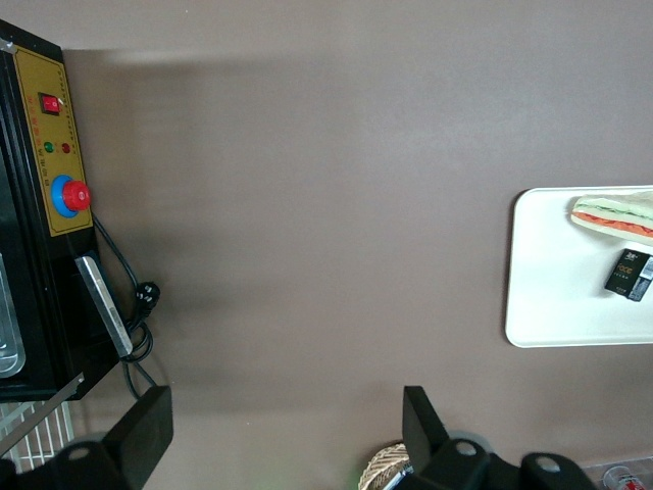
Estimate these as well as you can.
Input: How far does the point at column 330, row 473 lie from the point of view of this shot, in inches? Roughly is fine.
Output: Estimated at 27 inches.
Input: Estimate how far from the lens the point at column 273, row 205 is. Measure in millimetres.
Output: About 595 millimetres from the camera.
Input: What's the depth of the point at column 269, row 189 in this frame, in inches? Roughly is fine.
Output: The camera is 23 inches from the point at column 269, row 189.
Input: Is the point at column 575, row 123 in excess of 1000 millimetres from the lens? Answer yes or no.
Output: No
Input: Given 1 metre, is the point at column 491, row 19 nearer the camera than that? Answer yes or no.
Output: Yes
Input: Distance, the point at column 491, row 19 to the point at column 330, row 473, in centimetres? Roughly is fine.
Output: Best guess: 76 centimetres.
